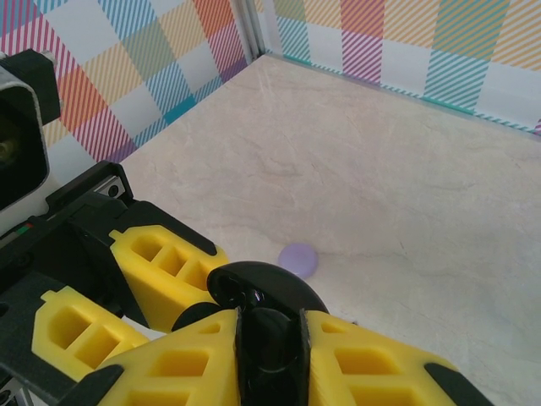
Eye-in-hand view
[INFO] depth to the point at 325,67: 71.2 centimeters
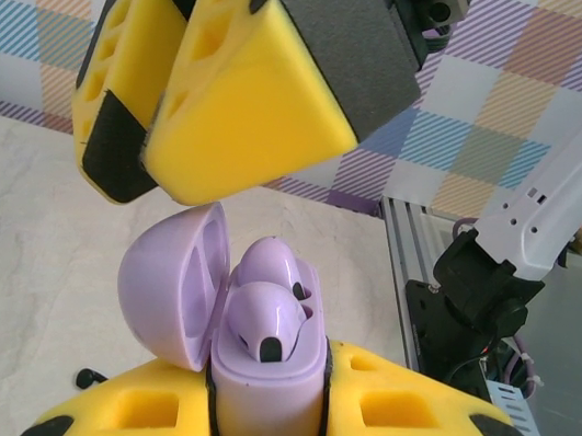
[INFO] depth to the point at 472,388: 46.2 centimeters
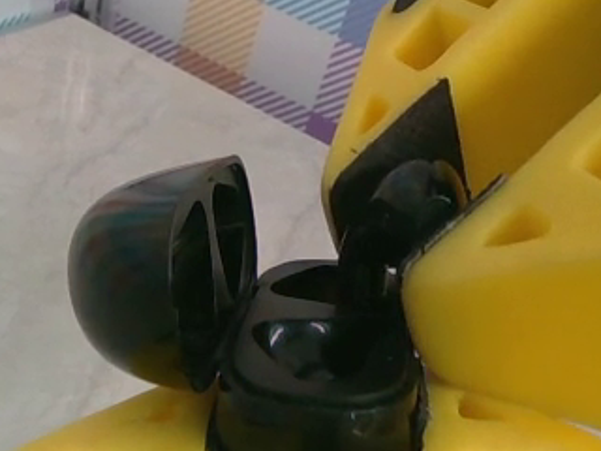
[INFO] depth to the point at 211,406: 8.0 centimeters
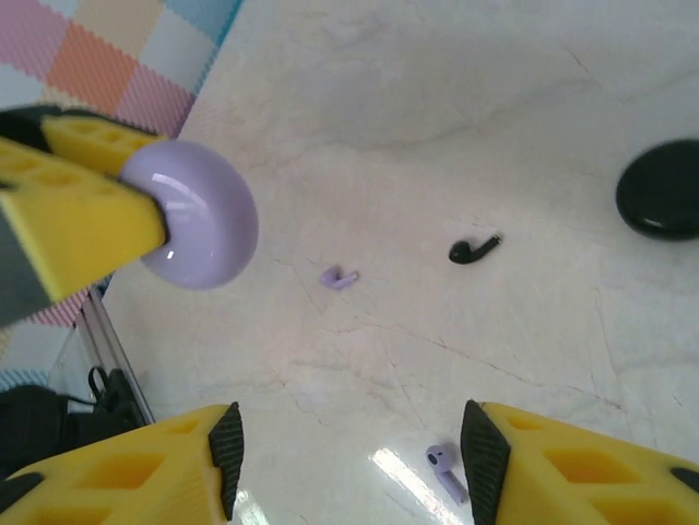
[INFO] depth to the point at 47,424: 41.0 centimeters
